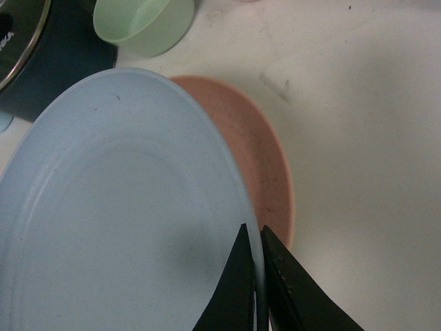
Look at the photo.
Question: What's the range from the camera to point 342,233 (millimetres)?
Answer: 187 mm

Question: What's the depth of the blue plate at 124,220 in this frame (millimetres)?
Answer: 140 mm

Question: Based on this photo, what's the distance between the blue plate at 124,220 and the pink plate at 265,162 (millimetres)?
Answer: 108 mm

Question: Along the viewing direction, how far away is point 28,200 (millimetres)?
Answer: 181 mm

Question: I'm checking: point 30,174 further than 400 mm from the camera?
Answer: no

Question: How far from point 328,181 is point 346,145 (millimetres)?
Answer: 30 mm

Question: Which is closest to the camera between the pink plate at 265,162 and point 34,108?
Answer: the pink plate at 265,162

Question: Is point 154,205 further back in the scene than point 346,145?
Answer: no

